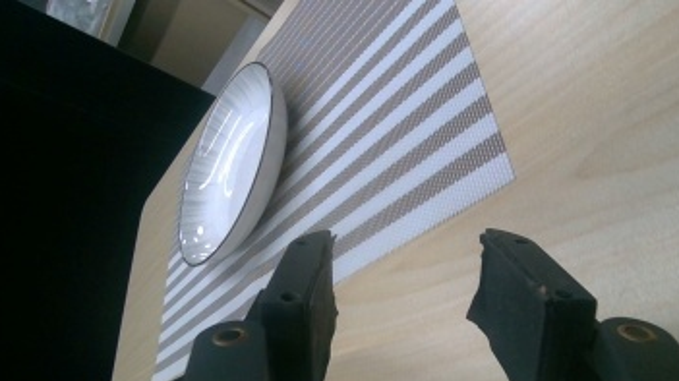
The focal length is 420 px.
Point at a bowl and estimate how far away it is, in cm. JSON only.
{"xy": [231, 176], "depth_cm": 39.6}
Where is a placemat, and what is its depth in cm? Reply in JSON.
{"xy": [395, 159], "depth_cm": 23.5}
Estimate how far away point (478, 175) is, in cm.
18.8
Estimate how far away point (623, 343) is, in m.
0.064
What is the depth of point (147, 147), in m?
1.508
